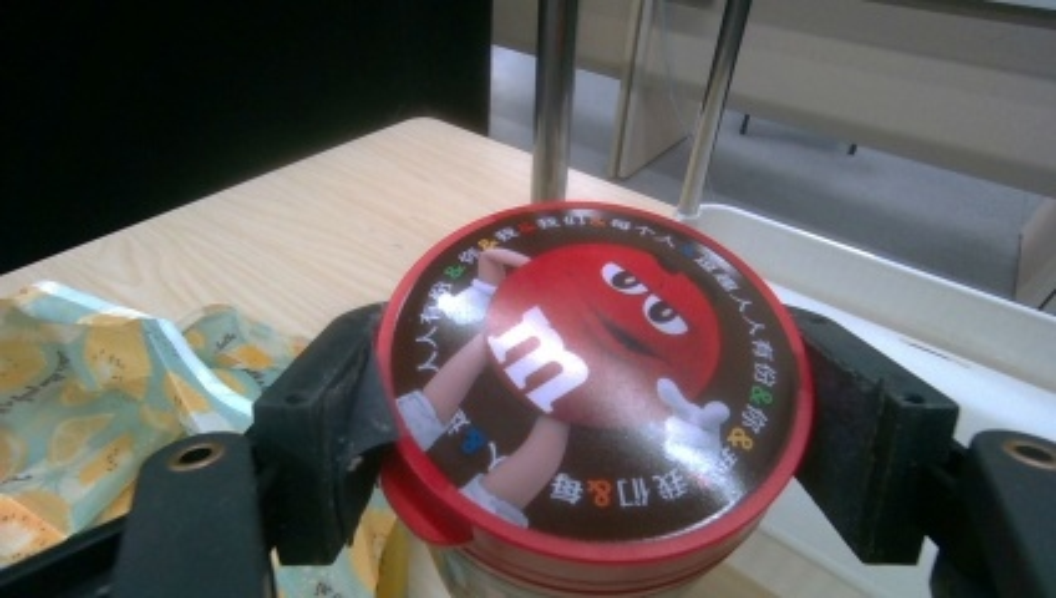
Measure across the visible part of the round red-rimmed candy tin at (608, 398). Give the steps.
Real size ≈ 6.0 cm
Edge pixels: (392, 398), (810, 398)
Size in the image = 810 − 392 = 418 px
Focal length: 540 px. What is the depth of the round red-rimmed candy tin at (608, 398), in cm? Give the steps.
Distance = focal length × real size / size in the image = 540 × 6.0 / 418 = 7.8 cm
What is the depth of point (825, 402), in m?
0.081
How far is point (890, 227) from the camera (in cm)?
172.4
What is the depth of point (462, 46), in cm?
127.7
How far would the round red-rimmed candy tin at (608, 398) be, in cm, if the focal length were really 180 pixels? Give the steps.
Distance = focal length × real size / size in the image = 180 × 6.0 / 418 = 2.6 cm
